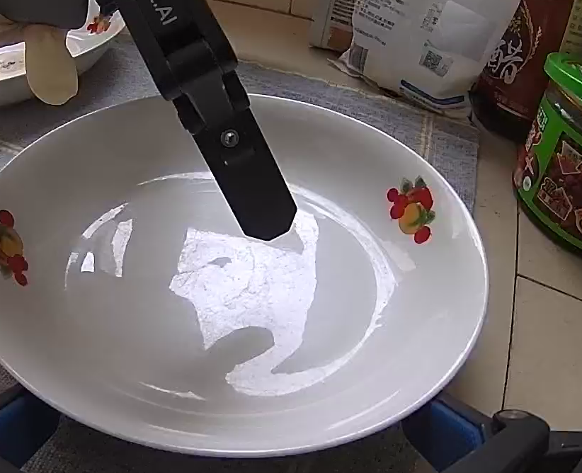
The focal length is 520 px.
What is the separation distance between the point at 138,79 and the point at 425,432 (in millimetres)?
278

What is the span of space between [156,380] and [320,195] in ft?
0.331

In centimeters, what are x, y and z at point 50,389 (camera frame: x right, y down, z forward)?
(-5.1, 3.3, 10.2)

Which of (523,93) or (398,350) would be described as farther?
(523,93)

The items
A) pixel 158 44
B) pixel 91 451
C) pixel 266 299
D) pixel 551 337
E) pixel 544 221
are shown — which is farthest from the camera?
pixel 544 221

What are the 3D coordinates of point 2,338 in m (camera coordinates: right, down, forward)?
(-0.070, 0.025, 0.113)

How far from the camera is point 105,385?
129 mm

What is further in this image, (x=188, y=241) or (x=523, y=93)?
(x=523, y=93)

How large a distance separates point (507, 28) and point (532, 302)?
0.166 m

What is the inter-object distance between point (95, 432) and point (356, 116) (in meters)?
0.234

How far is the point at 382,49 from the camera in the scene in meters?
0.325

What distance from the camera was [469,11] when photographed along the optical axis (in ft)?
0.922

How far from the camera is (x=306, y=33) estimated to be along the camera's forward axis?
416 millimetres

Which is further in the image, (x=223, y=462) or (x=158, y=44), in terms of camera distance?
(x=223, y=462)

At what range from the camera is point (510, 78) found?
301mm

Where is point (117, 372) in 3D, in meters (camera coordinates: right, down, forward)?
(-0.047, 0.037, 0.135)

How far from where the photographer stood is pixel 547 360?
0.191 meters

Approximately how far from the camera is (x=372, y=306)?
16.2 centimetres

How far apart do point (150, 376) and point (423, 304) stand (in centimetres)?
8.1

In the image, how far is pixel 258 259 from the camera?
6.87 inches

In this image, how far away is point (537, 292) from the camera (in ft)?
0.720

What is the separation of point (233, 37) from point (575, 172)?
270 mm

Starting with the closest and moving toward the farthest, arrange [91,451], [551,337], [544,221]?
[91,451] < [551,337] < [544,221]
